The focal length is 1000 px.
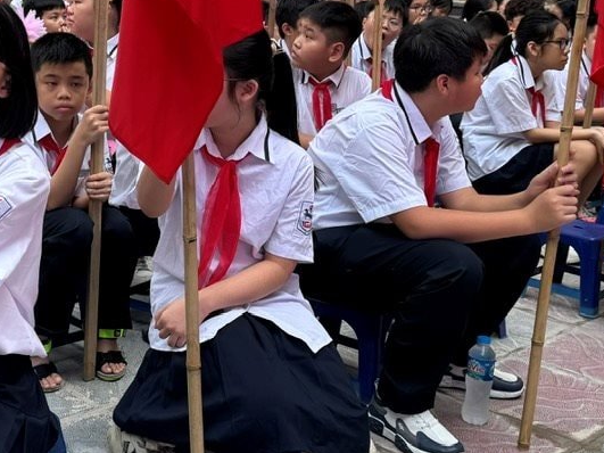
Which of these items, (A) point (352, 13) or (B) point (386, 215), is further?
(A) point (352, 13)

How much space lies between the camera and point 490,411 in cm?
368

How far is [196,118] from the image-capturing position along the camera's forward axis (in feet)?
7.92

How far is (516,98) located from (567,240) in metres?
0.72

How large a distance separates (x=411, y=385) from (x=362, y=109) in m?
0.88

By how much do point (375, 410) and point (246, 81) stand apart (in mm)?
1265

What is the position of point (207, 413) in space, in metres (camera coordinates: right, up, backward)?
(-0.25, -0.49, -2.70)

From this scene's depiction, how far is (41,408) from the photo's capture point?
2340mm

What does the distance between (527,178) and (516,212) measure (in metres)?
1.74

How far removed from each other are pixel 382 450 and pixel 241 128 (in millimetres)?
1166

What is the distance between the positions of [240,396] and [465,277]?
2.82 feet

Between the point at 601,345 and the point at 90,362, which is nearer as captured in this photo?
the point at 90,362

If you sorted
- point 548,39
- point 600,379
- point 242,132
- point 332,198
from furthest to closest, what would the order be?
point 548,39 > point 600,379 > point 332,198 > point 242,132

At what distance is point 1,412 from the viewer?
2.21 m

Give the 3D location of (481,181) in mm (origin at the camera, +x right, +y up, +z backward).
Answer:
(832, 220, -4928)

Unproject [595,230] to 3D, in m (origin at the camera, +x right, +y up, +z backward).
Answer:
(1.29, -0.01, -4.77)

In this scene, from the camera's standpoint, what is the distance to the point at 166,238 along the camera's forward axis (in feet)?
9.58

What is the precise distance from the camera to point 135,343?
4.07m

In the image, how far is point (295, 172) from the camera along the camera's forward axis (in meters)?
2.85

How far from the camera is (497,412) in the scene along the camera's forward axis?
369 cm

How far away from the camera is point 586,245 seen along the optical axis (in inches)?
186

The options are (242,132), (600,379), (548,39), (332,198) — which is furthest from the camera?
(548,39)

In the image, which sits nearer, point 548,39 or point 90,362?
point 90,362
